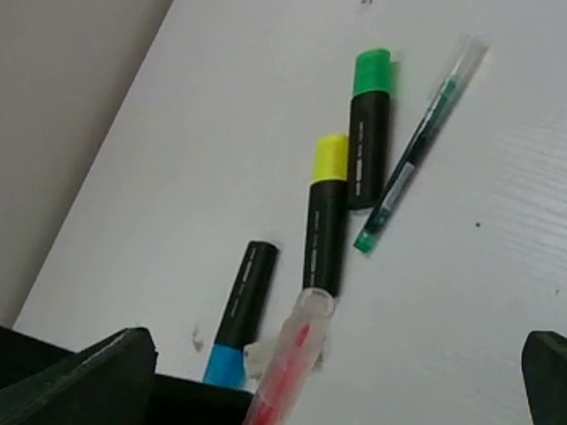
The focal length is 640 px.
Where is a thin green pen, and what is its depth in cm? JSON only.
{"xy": [420, 150], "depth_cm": 37.2}
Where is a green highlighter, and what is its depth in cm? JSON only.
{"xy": [371, 130], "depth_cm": 38.8}
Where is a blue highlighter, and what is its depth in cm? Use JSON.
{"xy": [240, 312], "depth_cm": 41.1}
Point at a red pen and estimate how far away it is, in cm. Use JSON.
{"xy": [279, 373], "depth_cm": 15.9}
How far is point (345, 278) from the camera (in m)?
0.381
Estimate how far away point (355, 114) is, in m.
0.400
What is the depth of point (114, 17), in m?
0.641
